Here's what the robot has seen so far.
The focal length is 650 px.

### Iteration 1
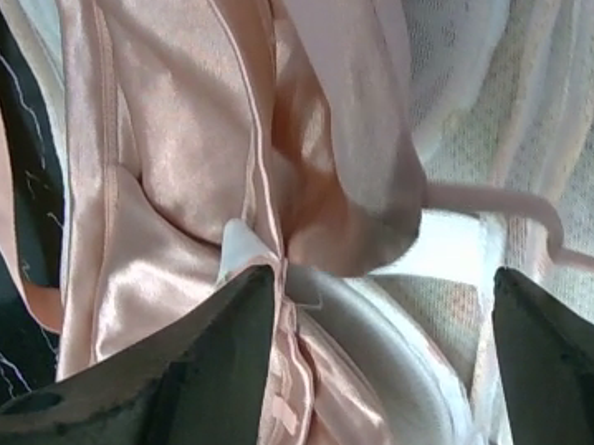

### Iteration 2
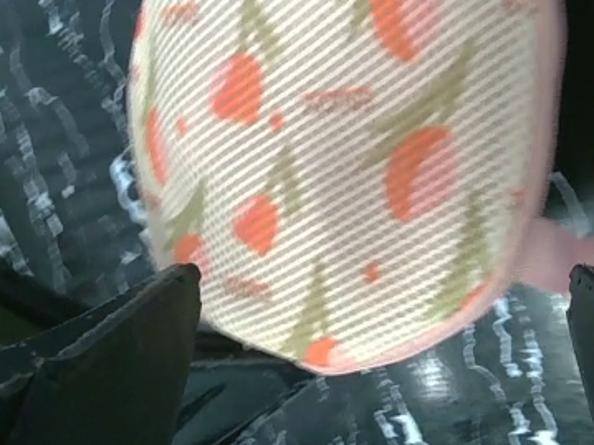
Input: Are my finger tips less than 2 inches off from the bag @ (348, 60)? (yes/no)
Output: no
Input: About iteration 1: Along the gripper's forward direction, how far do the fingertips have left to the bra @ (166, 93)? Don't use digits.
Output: two inches
